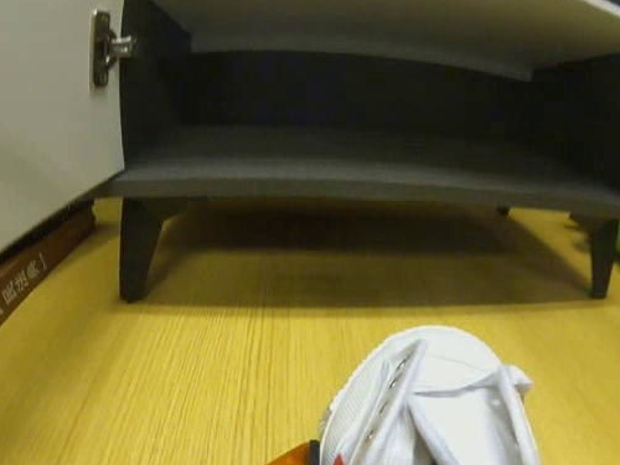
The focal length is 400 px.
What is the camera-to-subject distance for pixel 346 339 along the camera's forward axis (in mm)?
267

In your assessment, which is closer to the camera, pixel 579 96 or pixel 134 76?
pixel 134 76

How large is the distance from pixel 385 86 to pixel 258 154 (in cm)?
24.9

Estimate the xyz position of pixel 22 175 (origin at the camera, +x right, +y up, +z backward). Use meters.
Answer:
(-0.143, 0.037, -0.158)

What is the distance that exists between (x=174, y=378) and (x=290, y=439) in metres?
0.089

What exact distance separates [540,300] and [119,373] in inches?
13.50

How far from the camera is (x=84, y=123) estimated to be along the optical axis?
0.208 metres

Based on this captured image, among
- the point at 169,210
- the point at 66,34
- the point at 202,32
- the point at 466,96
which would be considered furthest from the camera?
the point at 466,96

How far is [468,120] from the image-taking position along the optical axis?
0.483 metres

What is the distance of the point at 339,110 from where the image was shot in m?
0.477

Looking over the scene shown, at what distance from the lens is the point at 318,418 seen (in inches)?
7.86

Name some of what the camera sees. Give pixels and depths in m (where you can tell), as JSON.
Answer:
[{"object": "shoe cabinet", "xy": [360, 171], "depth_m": 0.260}, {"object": "white canvas shoe", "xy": [439, 420]}]

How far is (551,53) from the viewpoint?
34.8 centimetres

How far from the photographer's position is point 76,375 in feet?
0.725

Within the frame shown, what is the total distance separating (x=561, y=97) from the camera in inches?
15.14

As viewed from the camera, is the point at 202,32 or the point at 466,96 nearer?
the point at 202,32

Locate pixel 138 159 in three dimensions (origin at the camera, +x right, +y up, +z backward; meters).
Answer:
(-0.136, 0.068, -0.290)

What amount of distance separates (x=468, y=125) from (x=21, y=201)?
501 millimetres
